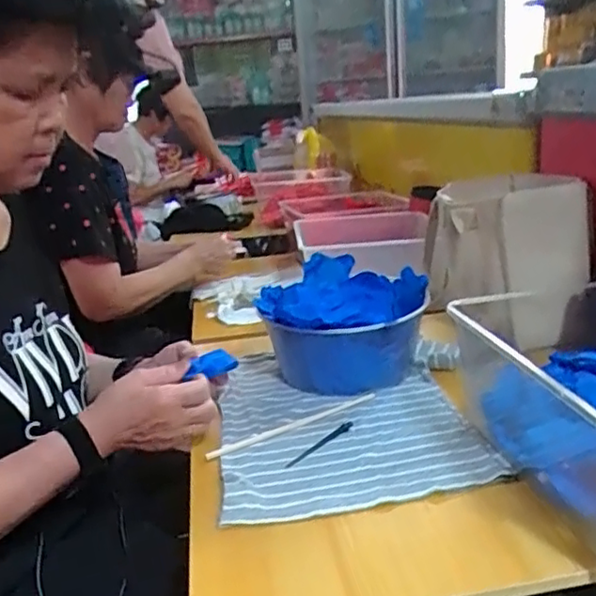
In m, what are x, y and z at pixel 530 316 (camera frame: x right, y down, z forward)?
(0.378, 0.030, 1.020)

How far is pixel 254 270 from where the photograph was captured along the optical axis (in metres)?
2.040

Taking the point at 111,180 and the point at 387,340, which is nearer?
the point at 387,340

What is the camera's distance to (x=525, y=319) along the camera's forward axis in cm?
102.1

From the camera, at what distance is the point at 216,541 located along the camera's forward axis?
57.7cm

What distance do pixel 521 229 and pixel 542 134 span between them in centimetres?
50.2

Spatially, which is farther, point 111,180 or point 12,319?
point 111,180

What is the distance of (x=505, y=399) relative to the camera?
0.673 meters

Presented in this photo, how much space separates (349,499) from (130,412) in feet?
0.796

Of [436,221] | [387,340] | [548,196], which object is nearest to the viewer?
[387,340]

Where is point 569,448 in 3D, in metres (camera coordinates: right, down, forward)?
(0.258, 0.143, 0.596)

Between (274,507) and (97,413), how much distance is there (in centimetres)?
21.0

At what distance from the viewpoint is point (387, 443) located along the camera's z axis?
2.309 feet

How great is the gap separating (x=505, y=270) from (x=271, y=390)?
45.8cm

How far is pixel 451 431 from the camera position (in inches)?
28.52

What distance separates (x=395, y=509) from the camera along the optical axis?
0.596 metres

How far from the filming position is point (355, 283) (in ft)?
3.319

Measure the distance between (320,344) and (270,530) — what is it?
30.5 centimetres

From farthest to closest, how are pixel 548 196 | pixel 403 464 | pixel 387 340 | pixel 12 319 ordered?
pixel 548 196, pixel 387 340, pixel 12 319, pixel 403 464

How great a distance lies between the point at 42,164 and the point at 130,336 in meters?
0.685

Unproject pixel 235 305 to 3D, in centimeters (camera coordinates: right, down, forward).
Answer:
(-15.0, 1.7, 150.3)

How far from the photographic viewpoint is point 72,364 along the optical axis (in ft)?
2.669

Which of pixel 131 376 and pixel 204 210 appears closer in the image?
pixel 131 376
